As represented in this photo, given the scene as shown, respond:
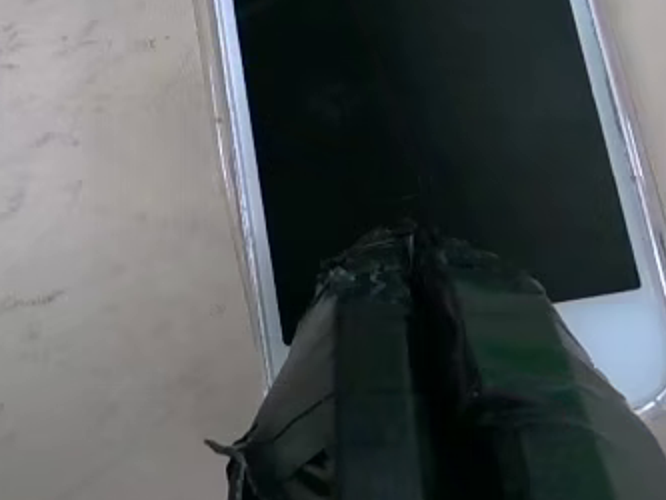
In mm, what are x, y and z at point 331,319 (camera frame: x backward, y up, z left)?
(-78, -7, 0)

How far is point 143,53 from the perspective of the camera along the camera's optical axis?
4.46 inches

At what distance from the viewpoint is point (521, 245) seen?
0.369ft

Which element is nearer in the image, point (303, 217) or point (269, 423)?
point (269, 423)

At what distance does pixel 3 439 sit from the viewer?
0.345 ft

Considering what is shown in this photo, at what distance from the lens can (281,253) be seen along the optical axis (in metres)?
0.110

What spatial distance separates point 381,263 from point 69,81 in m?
0.055

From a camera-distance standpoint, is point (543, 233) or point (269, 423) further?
point (543, 233)

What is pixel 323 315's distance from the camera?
3.22 inches

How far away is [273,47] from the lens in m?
0.114

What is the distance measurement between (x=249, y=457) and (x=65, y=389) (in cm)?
5.1

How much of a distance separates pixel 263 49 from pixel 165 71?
0.015m

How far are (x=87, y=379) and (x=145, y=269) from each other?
1.6 centimetres

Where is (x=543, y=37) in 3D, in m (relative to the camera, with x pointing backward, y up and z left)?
(-0.118, 0.032, -0.032)

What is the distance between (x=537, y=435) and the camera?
63mm

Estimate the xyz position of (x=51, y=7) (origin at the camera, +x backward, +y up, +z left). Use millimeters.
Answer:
(-114, 36, 42)

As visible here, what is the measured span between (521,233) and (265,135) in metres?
0.039

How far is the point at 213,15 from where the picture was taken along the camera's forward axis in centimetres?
11.4

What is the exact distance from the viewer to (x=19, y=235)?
110mm

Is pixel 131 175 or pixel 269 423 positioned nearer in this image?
pixel 269 423
